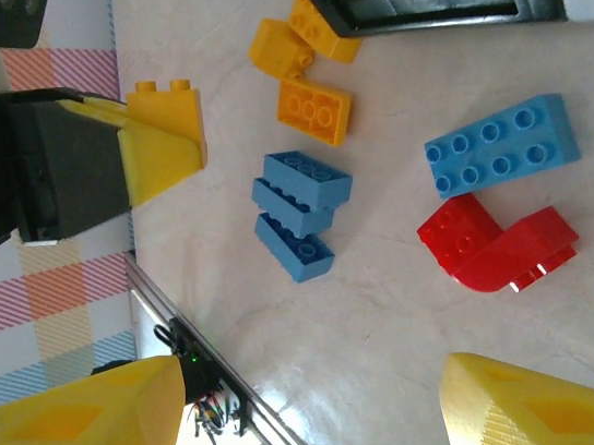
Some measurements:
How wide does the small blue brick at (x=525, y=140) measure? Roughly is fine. ~30 mm
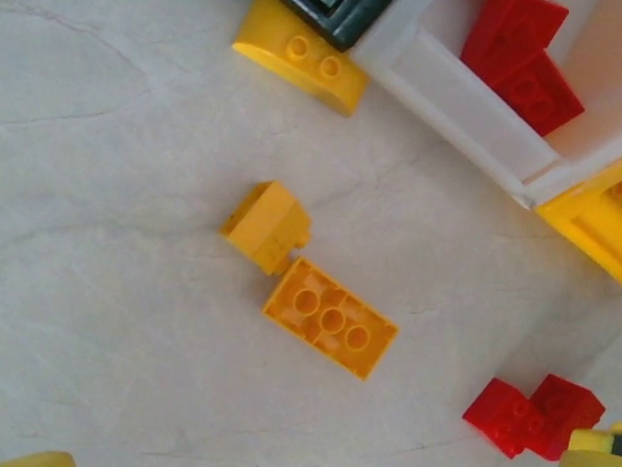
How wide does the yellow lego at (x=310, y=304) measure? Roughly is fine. ~30 mm
